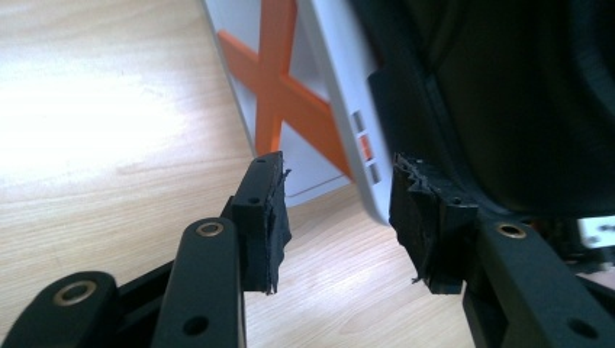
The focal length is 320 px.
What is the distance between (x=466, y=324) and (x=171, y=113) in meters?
0.450

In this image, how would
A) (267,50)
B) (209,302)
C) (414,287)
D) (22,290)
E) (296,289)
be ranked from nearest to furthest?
(209,302) < (267,50) < (22,290) < (296,289) < (414,287)

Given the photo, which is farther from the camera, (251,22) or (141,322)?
(251,22)

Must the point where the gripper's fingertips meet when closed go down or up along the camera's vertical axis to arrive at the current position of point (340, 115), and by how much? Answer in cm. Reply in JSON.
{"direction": "up", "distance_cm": 3.1}

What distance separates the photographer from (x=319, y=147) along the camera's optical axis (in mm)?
189

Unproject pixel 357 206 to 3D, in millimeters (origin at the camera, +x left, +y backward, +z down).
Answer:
(-56, -357, 36)

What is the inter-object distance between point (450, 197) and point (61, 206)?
28.4 cm

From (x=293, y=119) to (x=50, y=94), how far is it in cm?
19.6

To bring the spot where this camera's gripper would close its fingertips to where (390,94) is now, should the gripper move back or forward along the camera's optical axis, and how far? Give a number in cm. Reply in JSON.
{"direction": "forward", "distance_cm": 4.1}

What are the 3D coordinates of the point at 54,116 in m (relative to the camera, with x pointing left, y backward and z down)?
(0.198, -0.243, -0.045)

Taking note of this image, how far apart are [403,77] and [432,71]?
0.042 feet

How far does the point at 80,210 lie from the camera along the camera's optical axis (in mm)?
250

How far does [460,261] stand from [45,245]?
0.960ft

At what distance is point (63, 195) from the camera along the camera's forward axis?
246 millimetres

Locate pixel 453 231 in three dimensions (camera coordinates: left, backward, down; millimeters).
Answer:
(-35, -76, 14)

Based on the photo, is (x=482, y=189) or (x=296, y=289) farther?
(x=296, y=289)

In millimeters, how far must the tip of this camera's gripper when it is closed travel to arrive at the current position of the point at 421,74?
70

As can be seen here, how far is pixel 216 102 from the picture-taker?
292 millimetres

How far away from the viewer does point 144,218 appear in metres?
0.268

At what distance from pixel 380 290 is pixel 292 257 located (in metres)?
0.122

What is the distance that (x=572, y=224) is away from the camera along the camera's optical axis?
27.3 cm

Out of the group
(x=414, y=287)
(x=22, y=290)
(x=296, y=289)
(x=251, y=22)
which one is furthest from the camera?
(x=414, y=287)

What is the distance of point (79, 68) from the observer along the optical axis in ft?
0.818

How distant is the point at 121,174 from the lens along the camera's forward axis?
0.261 meters

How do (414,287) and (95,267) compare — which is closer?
(95,267)

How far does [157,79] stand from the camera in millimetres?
272

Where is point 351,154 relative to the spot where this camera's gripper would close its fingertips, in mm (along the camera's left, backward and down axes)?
(-12, -47, -12)
